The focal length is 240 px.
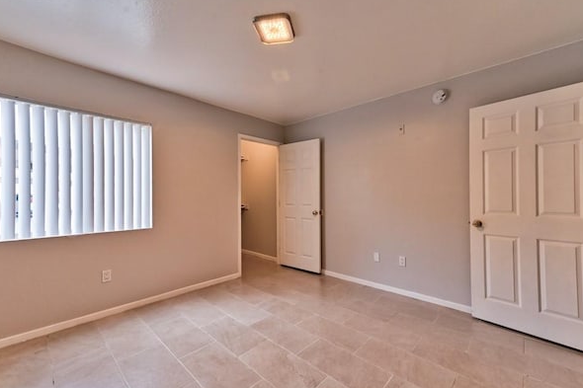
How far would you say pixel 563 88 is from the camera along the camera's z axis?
1.87m

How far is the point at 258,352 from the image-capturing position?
1.83 m

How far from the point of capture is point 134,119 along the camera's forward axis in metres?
2.63

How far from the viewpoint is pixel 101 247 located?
2.43 metres

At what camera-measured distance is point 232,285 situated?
10.6ft

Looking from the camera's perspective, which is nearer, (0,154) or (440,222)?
(0,154)

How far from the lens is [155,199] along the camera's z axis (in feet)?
9.14

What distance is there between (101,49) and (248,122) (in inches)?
75.0

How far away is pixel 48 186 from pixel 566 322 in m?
4.34

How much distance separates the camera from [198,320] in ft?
7.67

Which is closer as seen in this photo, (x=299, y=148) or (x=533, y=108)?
(x=533, y=108)

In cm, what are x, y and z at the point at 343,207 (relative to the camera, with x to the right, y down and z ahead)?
(75, 20, 349)

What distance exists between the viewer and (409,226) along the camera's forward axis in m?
2.86

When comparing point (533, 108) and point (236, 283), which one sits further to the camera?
point (236, 283)

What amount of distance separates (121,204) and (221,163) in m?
1.28

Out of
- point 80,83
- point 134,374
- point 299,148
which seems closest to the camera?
point 134,374

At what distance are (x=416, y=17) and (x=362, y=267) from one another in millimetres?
2712

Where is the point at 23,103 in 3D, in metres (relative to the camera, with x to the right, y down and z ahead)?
(-2.17, -0.74, 2.03)

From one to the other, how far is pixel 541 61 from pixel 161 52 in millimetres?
3258

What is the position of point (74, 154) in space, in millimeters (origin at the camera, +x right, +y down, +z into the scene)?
(-1972, -358, 2270)

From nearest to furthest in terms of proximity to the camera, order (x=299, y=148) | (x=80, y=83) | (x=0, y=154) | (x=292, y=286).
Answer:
(x=0, y=154) → (x=80, y=83) → (x=292, y=286) → (x=299, y=148)

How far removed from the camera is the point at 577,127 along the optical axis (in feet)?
5.97

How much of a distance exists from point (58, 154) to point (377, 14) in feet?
9.22
